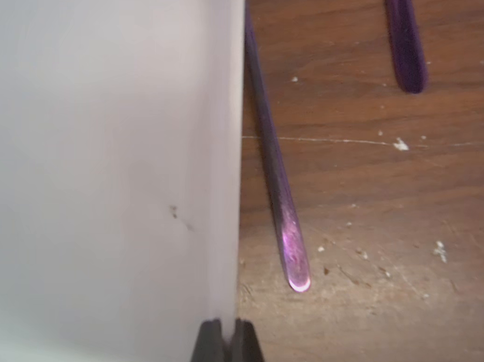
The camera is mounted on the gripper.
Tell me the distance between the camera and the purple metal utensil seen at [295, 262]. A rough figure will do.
145 millimeters
